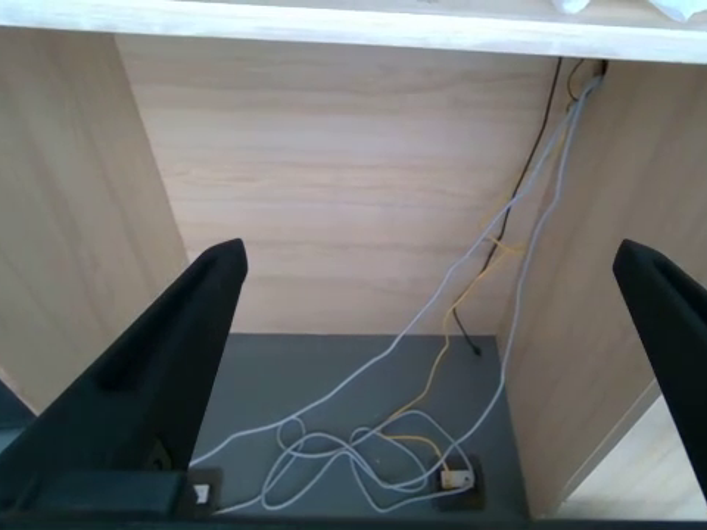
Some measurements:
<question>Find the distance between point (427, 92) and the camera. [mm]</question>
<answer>806mm</answer>
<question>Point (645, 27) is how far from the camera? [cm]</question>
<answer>26.8cm</answer>
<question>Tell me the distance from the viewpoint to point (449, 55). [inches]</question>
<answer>30.2in</answer>
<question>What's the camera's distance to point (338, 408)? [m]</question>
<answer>1.107m</answer>
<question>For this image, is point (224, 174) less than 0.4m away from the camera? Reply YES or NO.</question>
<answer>NO</answer>
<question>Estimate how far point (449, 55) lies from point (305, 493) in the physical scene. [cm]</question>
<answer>85.7cm</answer>
